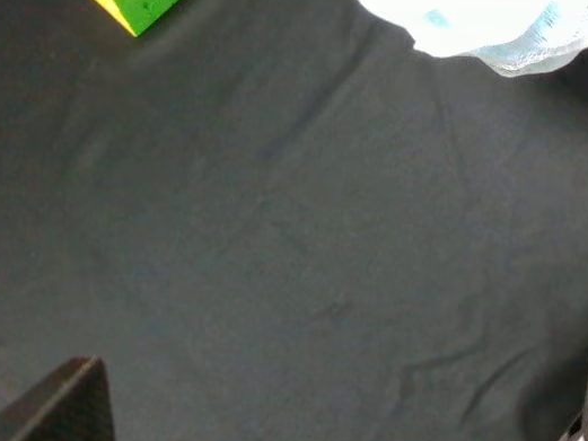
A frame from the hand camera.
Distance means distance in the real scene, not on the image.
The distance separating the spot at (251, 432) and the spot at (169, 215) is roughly 0.154 metres.
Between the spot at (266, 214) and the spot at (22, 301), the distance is 0.174 metres.
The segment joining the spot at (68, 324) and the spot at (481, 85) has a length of 0.322 metres.
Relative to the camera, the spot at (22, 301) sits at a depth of 0.469 metres.
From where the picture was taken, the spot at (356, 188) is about 0.463 metres away.
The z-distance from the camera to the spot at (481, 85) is 0.471 metres.
